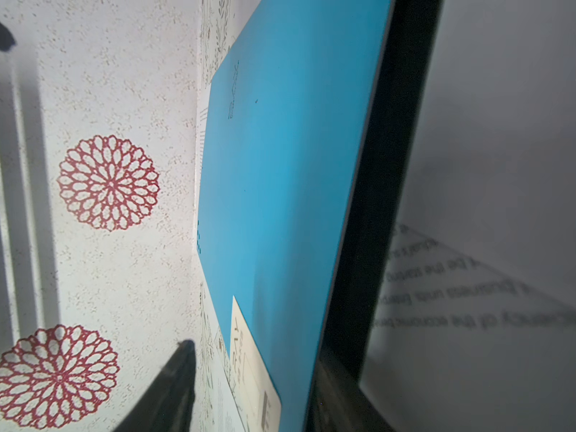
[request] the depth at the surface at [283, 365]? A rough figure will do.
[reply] roughly 10 cm
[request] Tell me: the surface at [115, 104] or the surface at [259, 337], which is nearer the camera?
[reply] the surface at [259, 337]
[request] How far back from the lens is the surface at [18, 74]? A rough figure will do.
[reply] roughly 33 cm
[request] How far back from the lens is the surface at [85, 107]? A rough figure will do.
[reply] roughly 38 cm
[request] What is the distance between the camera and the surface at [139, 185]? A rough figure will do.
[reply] roughly 44 cm
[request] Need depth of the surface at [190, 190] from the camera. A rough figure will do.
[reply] roughly 49 cm
